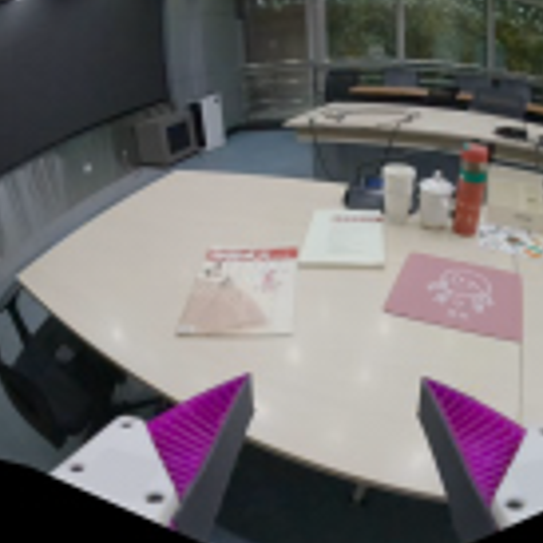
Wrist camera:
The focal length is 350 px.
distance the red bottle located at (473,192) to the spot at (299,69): 5.049 m
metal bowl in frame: no
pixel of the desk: (330,346)
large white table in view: yes
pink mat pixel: (457,295)
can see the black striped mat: no
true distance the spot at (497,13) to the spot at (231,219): 5.271 m
